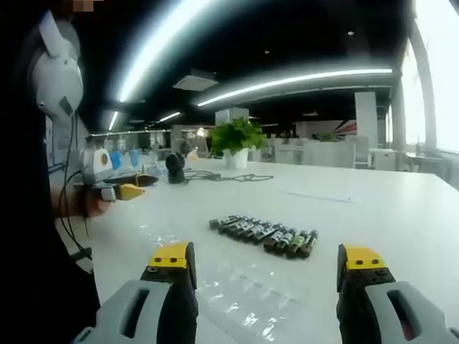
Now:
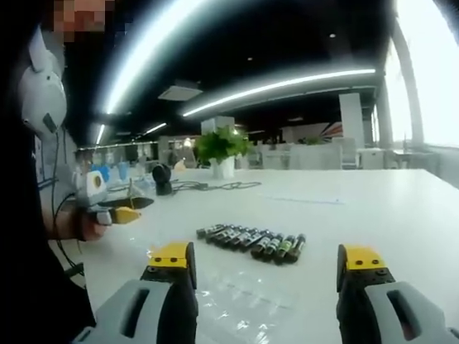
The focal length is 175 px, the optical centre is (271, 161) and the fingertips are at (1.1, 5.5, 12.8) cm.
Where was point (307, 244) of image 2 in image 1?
[319, 241]
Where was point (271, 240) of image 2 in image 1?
[284, 234]
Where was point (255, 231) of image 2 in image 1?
[269, 225]
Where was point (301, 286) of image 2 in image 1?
[312, 281]
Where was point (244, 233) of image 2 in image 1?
[257, 226]
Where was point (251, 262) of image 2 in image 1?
[263, 255]
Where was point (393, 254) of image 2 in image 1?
[400, 256]
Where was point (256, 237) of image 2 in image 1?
[269, 231]
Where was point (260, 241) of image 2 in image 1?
[273, 234]
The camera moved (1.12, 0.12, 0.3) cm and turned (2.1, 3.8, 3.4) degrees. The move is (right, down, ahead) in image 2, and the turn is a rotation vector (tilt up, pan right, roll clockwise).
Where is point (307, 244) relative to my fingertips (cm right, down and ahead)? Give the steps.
In image 1: (319, 241)
Lens distortion: too large to triangulate
Estimated depth: about 27.9 cm
Right of the camera: about 6.4 cm
Down from the camera: about 14.6 cm
From the fingertips = (right, down, depth) - fingertips = (6.4, 14.6, 27.9) - (1.1, 5.5, 12.8) = (5.3, 9.1, 15.1) cm
Between the fingers? no
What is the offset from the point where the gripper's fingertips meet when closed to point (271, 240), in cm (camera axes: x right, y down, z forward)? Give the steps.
In image 1: (284, 234)
Lens distortion: small
With the camera's turn undone = (284, 234) rotated by (-2.1, -3.8, -3.4) degrees = (277, 241)
Shift in x = 277 - 271 = 6 px, too small to triangulate
Estimated depth: about 27.8 cm
Right of the camera: about 0.1 cm
Down from the camera: about 13.4 cm
From the fingertips = (right, down, depth) - fingertips = (0.1, 13.4, 27.8) - (1.1, 5.5, 12.8) = (-1.0, 7.9, 15.0) cm
Between the fingers? no
